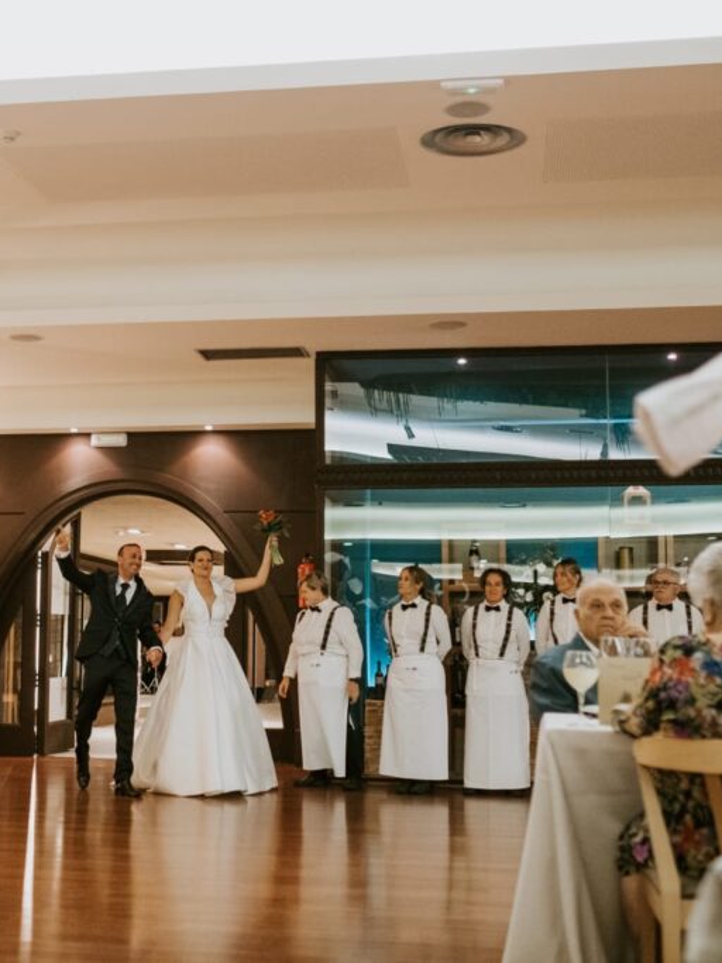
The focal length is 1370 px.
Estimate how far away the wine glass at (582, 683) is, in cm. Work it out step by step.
Opposite edges: (582, 650), (580, 712)
Actual span ~ 17.1 cm
Span in the image = sqrt((582 - 580)**2 + (712 - 650)**2) = 62 px
Distance from the camera = focal length * actual span / span in the image = 1370 * 17.1 / 62 = 377.9 cm
